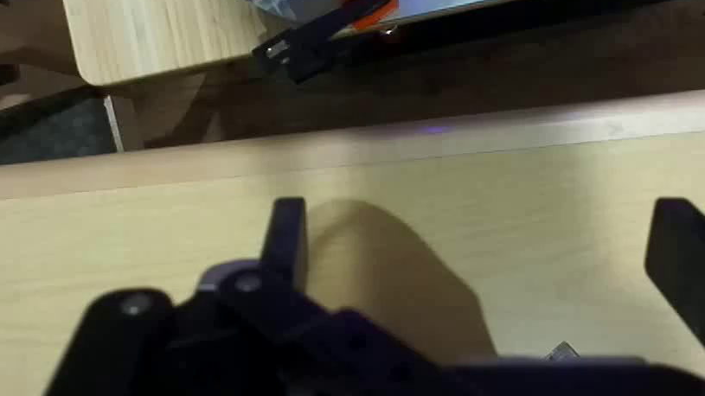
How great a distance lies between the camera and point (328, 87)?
1.209 meters

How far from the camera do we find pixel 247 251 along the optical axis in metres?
0.488

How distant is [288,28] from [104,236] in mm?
220

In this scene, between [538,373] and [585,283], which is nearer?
[538,373]

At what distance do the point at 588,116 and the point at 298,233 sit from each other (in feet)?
1.120

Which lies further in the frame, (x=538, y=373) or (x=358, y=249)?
(x=358, y=249)

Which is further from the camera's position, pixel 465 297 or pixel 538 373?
pixel 465 297

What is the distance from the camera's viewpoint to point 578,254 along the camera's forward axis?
17.28 inches

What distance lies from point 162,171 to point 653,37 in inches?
36.41

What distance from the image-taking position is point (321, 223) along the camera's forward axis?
47.5 centimetres

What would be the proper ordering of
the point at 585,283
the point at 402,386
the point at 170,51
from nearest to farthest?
1. the point at 402,386
2. the point at 585,283
3. the point at 170,51

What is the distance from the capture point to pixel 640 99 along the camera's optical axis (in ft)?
1.403

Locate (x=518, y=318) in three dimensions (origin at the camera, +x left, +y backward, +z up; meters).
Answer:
(-0.118, -0.454, -0.085)

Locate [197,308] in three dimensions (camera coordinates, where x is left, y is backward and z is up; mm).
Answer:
(28, -118, -20)

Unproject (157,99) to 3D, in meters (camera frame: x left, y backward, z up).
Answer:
(0.394, -1.278, 0.199)

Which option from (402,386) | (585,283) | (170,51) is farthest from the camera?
(170,51)

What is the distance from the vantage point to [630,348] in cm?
44.0

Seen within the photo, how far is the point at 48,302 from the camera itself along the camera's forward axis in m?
0.528

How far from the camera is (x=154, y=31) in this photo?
491 millimetres

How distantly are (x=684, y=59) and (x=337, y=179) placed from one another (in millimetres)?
869

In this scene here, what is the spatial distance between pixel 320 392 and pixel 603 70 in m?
1.133

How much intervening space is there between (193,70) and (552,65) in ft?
2.566

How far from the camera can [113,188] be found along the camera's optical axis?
1.654 feet
